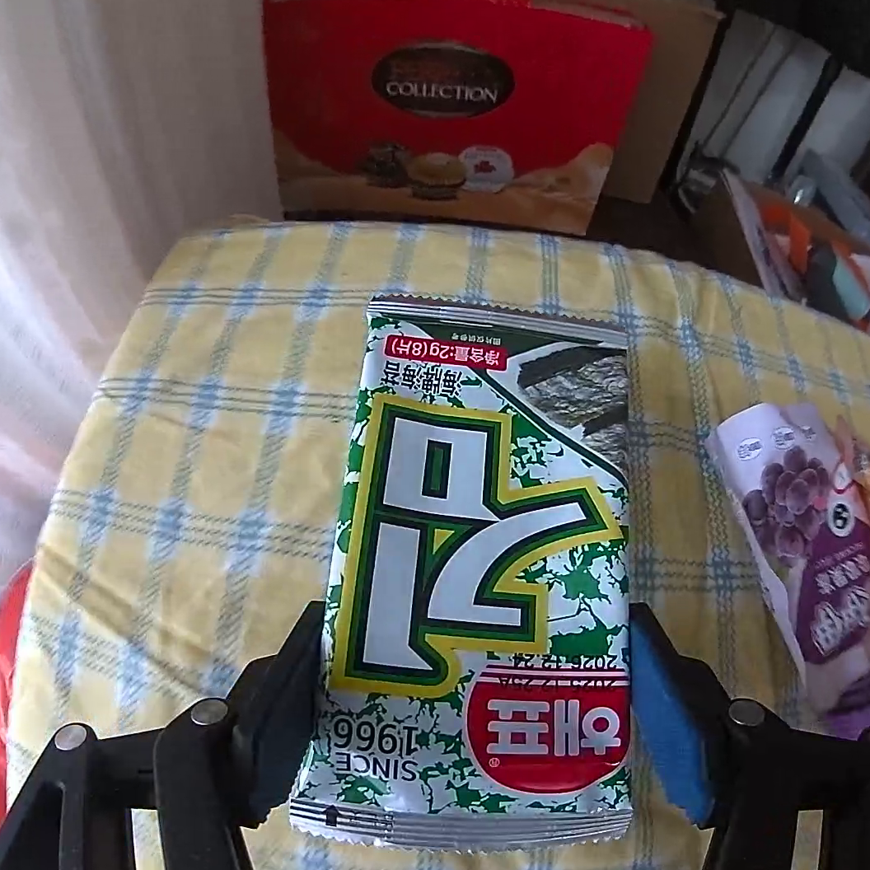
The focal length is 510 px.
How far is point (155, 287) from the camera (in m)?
0.174
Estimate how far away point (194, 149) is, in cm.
20.9
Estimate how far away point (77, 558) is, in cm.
12.5
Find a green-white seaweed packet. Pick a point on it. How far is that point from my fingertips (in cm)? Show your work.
Where the fingertips would meet: pixel (475, 615), depth ≈ 13.1 cm
Green-white seaweed packet: pixel (473, 721), depth ≈ 9.7 cm
Forward = object depth - fingertip depth = 9.7 - 13.1 = -3.4 cm
Right of the fingertips ≈ 0.0 cm
Down from the fingertips ≈ 1.4 cm
Straight-line distance = √(forward² + right² + down²) = √((-3.4)² + 0.0² + 1.4²) = 3.7 cm
